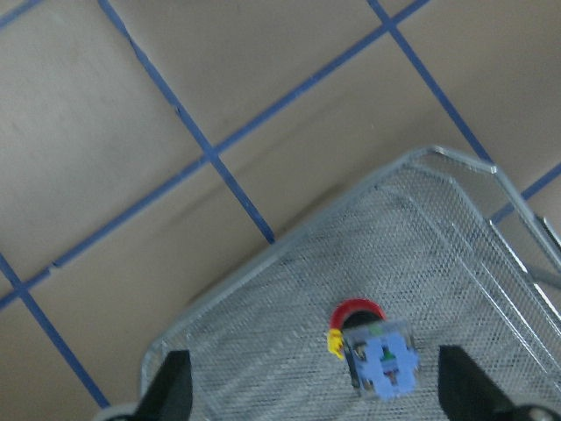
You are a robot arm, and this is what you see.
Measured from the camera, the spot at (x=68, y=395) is 0.415 metres away.
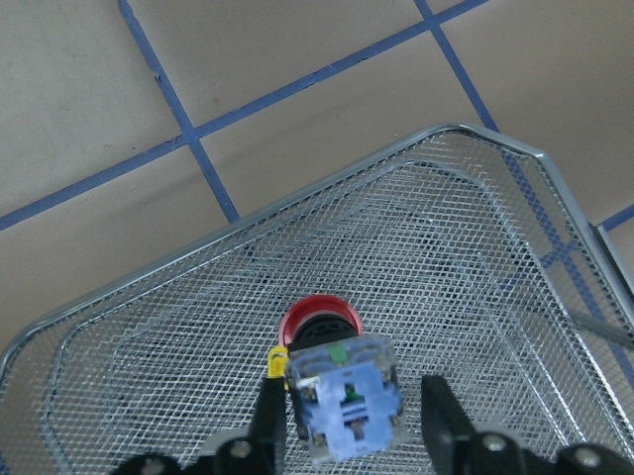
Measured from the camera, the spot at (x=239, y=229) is 0.217 metres away.
